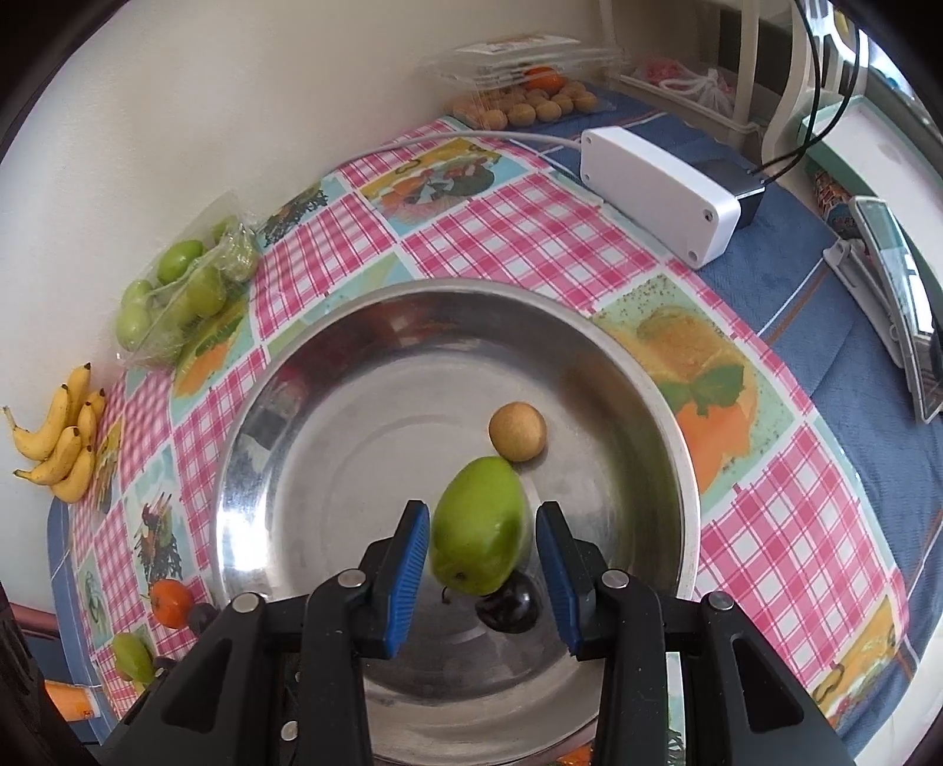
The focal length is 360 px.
**the brown fruit at x=516, y=431, width**
~2.5 cm

**Which of these two is further from the camera: the brown fruit at x=516, y=431, the green fruit at x=478, y=530?**
The brown fruit

**how far apart the green fruit at x=478, y=530 and the brown fruit at x=516, y=431**
~5.0 cm

**What's the distance from my viewpoint to the dark cherry?**
~12.6 cm

